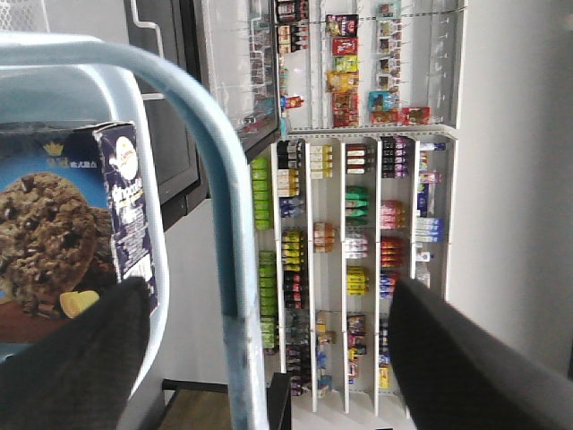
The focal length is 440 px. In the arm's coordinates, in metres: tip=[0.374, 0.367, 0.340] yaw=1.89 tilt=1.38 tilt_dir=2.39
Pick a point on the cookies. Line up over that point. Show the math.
Cookies: at (55, 225)
Going straight down, the gripper lands at: (243, 305)
Gap right in the image ≈ 0.094 m (measured in the arm's xy plane; from this camera angle, the point appears left of the landing spot)
Gap up in the image ≈ 0.027 m
Image right, in the arm's axes = (cos(yaw), sin(yaw)) = (cos(1.89), sin(1.89)) = (-0.314, 0.949)
Image up, in the arm's axes = (-sin(yaw), cos(yaw)) = (-0.949, -0.314)
Move = gap right · image right + gap up · image up = 0.094 · (-0.314, 0.949) + 0.027 · (-0.949, -0.314) = (-0.055, 0.081) m
New position = tip + move = (0.374, 0.367) + (-0.055, 0.081) = (0.319, 0.448) m
Length of the move = √((-0.055)² + 0.081²) = 0.098 m
Lined up already (within 0.02 m)? 0.098 ≥ 0.02, so no
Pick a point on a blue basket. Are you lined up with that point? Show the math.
Blue basket: at (215, 134)
Going straight down, the gripper lands at: (243, 305)
Gap right in the image ≈ -0.012 m
Gap up in the image ≈ 0.046 m
Image right, in the arm's axes = (cos(yaw), sin(yaw)) = (cos(1.89), sin(1.89)) = (-0.314, 0.949)
Image up, in the arm's axes = (-sin(yaw), cos(yaw)) = (-0.949, -0.314)
Move = gap right · image right + gap up · image up = -0.012 · (-0.314, 0.949) + 0.046 · (-0.949, -0.314) = (-0.040, -0.026) m
New position = tip + move = (0.374, 0.367) + (-0.040, -0.026) = (0.334, 0.341) m
Length of the move = √((-0.040)² + (-0.026)²) = 0.048 m
Lined up (within 0.02 m)? 0.048 ≥ 0.02, so no
